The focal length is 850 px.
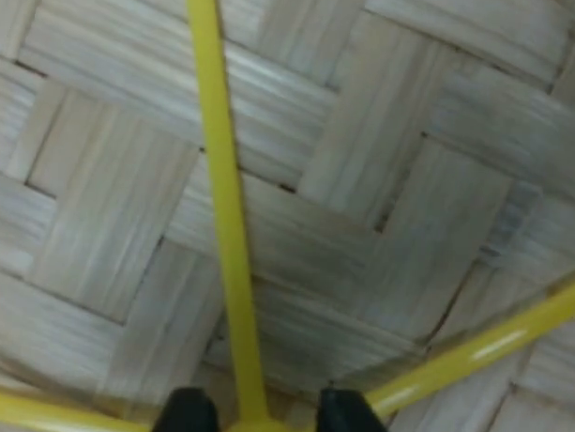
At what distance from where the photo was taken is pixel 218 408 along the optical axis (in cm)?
12.6

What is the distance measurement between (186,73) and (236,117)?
0.035 feet

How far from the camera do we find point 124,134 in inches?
5.20

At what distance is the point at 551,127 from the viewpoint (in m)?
0.133

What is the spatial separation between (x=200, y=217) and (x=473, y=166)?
0.043m

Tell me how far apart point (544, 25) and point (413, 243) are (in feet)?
0.125

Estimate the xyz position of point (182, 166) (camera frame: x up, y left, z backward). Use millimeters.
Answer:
(8, 16, -132)

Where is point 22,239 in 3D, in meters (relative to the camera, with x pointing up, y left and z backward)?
(-0.004, 0.041, -0.129)

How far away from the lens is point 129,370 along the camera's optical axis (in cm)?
12.6

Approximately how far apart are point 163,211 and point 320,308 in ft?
0.094

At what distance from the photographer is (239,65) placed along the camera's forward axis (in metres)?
0.134

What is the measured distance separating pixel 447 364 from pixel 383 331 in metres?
0.011

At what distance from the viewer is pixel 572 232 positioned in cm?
13.5

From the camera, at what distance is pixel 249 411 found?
12.4cm

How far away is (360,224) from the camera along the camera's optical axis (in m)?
0.134

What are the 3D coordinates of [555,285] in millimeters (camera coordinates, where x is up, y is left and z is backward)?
(-11, -42, -135)

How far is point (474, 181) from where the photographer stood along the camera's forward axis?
133 mm
